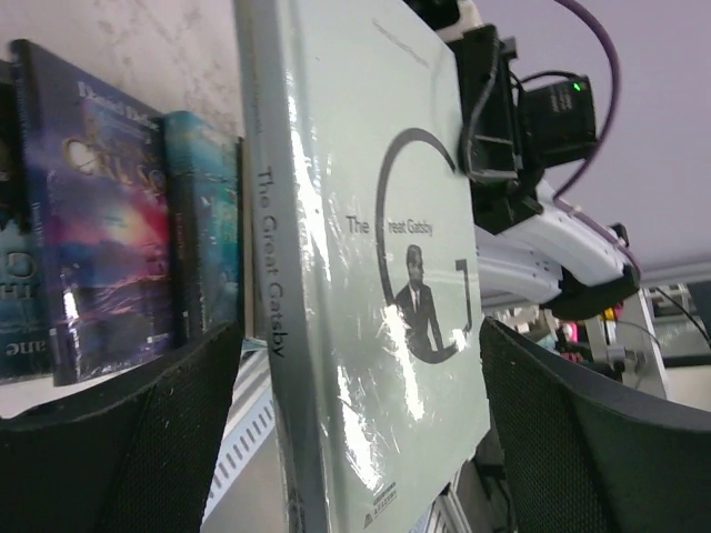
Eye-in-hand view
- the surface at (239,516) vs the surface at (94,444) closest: the surface at (94,444)
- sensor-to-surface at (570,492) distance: 8.3 cm
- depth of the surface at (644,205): 70.9 cm
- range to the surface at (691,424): 5.7 cm
